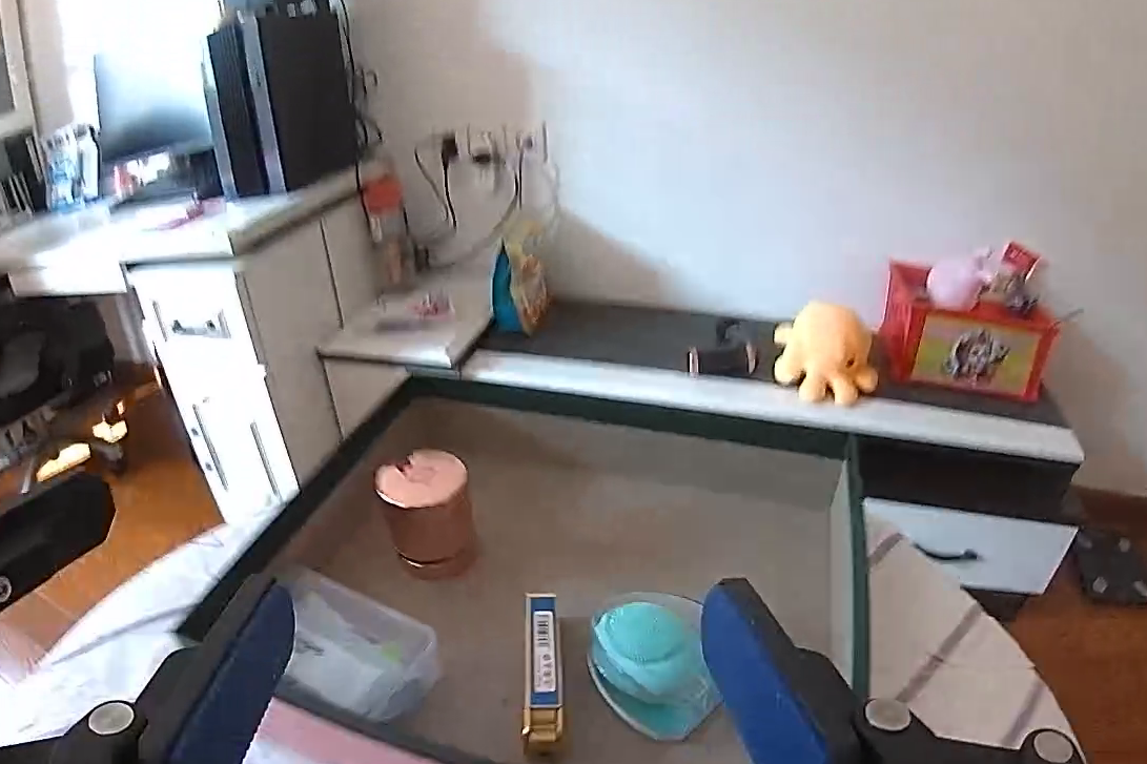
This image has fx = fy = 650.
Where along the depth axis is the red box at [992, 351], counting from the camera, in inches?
approx. 36.7 inches
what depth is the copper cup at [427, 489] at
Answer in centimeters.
approx. 32.7 centimeters
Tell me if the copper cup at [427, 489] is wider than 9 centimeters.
nope
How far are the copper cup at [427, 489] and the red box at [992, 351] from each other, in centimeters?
approx. 114.3 centimeters
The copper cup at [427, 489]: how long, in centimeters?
approx. 6.9 centimeters
